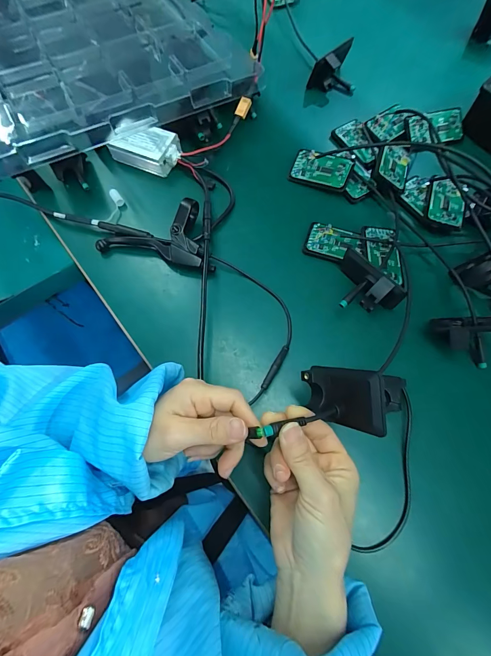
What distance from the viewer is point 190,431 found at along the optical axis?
23.2 cm

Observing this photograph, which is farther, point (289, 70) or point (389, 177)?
point (289, 70)

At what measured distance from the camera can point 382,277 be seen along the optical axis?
1.109 ft

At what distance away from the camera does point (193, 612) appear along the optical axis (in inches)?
8.12

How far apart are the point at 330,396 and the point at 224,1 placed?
29.88 inches

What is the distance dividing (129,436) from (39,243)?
391 mm

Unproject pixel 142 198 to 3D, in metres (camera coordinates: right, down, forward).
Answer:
(-0.149, -0.186, 0.456)

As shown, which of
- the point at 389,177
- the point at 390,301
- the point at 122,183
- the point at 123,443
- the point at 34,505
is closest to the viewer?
the point at 34,505

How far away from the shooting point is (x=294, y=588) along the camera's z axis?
21.7cm

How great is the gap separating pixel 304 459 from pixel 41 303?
45.7cm

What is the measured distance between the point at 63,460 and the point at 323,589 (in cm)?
19.3

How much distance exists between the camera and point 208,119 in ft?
1.47

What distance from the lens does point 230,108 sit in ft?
1.52

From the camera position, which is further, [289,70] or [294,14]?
[294,14]

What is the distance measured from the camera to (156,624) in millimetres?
190

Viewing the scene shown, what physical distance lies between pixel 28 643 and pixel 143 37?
2.077 feet

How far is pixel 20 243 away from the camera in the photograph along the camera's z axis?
1.557 ft

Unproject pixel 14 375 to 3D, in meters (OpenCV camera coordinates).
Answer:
(-0.217, 0.045, 0.297)

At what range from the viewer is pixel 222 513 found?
0.39m

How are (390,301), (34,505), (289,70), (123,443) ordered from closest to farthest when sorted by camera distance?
(34,505)
(123,443)
(390,301)
(289,70)

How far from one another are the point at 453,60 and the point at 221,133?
0.44 metres

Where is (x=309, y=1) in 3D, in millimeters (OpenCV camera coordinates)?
(122, -621, 601)

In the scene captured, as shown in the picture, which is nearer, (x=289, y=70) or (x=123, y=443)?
(x=123, y=443)
